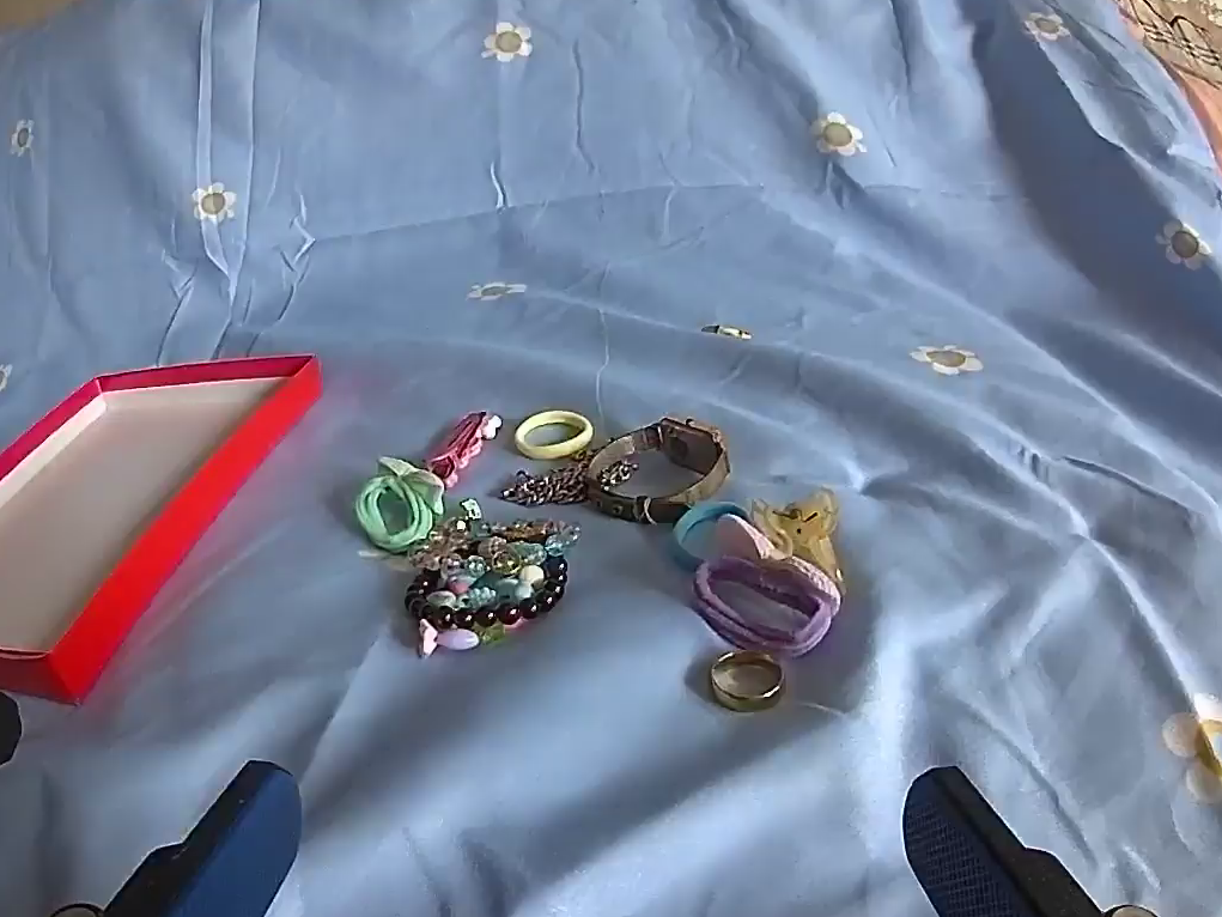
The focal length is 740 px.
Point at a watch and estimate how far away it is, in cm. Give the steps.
Location: (691, 445)
Edges: (592, 504), (725, 445)
Size in the image = √((725 − 592)² + (504 − 445)²) = 145 px
Actual size ≈ 6.6 cm
Depth = focal length × actual size ÷ size in the image = 740 × 6.6 ÷ 145 = 33.7 cm
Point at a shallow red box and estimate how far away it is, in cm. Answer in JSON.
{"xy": [26, 581], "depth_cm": 31.4}
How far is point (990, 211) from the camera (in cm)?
52.2
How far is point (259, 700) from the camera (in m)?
0.223
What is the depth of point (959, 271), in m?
0.514
